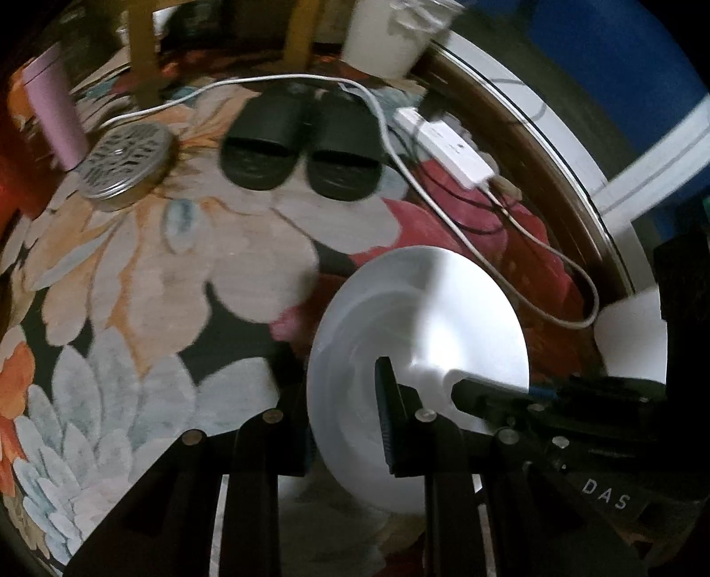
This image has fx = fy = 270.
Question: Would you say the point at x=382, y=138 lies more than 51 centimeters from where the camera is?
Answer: no

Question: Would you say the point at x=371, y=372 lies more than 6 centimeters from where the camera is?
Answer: yes

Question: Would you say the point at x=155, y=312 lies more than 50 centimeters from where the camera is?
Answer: no

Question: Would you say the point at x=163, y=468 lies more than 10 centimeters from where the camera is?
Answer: no

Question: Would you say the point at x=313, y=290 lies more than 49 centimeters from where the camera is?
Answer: no

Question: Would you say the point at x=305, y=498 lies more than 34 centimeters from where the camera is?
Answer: no

